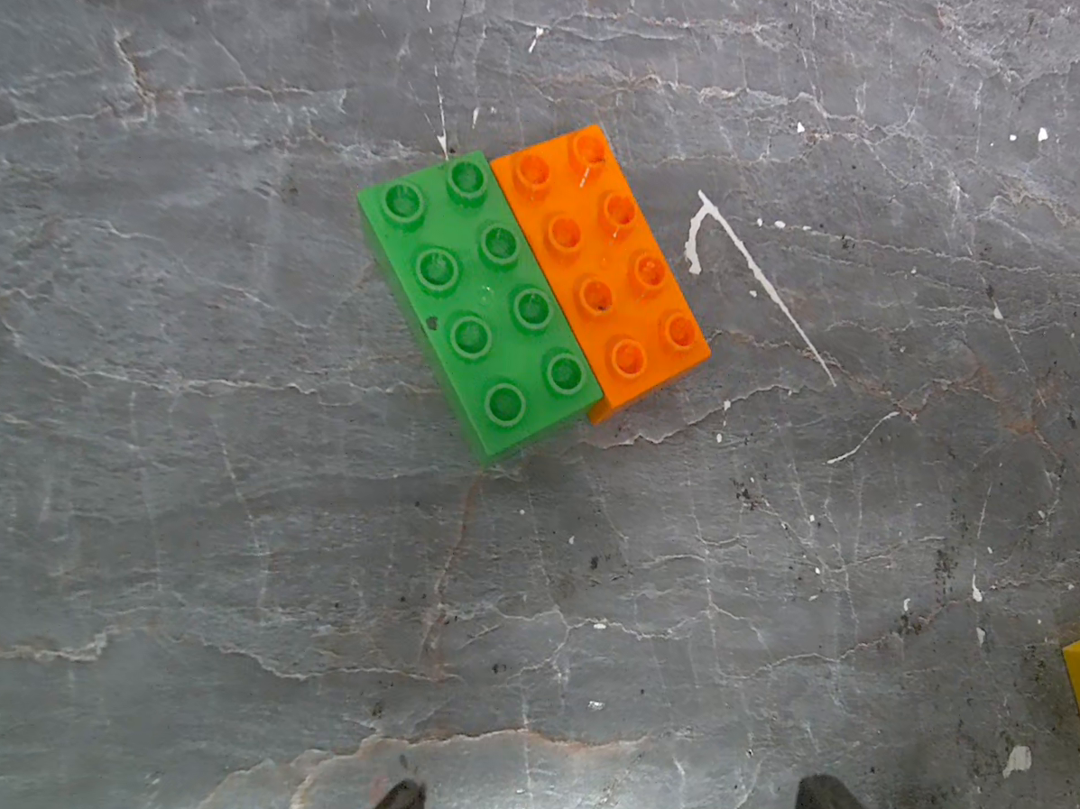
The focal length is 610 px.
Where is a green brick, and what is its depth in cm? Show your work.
Location: (478, 304)
Opposite edges: (413, 173), (543, 435)
Span in the image = sqrt((543 - 413)**2 + (435 - 173)**2) = 292 px
Real span ~ 6.4 cm
Distance from the camera = focal length * real span / span in the image = 610 * 6.4 / 292 = 13.4 cm
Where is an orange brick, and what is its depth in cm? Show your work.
Location: (605, 267)
Opposite edges: (554, 139), (652, 389)
Span in the image = sqrt((652 - 554)**2 + (389 - 139)**2) = 269 px
Real span ~ 6.4 cm
Distance from the camera = focal length * real span / span in the image = 610 * 6.4 / 269 = 14.5 cm
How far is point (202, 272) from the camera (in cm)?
14.2
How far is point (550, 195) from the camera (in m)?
0.150
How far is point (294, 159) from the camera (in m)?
0.152
